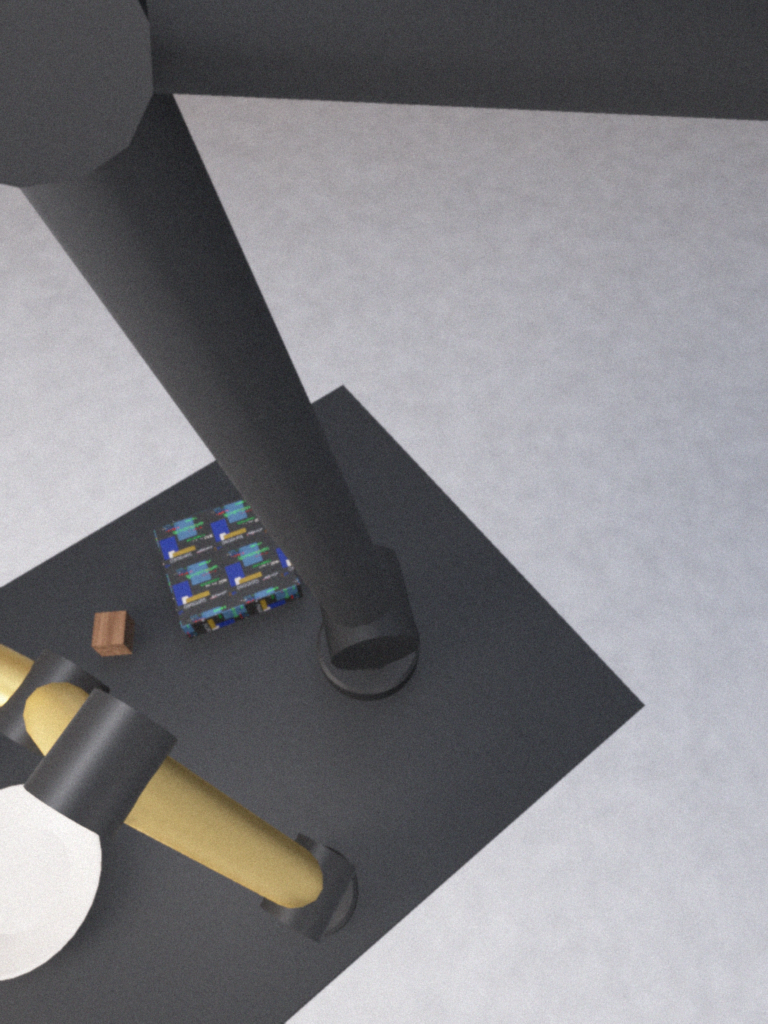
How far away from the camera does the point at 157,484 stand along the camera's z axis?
1.943m

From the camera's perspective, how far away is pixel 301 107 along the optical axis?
108.43 inches

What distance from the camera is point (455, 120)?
271.0 centimetres

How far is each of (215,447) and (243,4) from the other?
0.766 feet

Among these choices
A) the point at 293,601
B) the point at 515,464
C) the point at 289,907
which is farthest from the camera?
the point at 515,464

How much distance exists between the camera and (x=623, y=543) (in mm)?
1850

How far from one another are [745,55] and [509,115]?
9.167ft

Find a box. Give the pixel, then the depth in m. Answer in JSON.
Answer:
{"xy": [224, 567], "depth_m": 0.866}

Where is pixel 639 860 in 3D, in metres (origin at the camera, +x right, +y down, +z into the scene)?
(0.517, 0.705, 1.496)

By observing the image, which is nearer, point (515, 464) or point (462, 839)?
point (462, 839)

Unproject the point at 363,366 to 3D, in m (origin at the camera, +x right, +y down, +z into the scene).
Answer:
(-0.059, -0.421, 2.137)

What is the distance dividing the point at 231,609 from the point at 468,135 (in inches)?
94.15

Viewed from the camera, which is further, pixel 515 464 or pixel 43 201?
pixel 515 464

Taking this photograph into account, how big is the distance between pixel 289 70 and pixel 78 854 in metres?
0.752

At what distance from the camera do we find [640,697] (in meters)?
1.659

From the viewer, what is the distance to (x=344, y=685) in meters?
0.801

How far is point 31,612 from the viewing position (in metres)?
0.881

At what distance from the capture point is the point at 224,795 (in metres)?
0.528
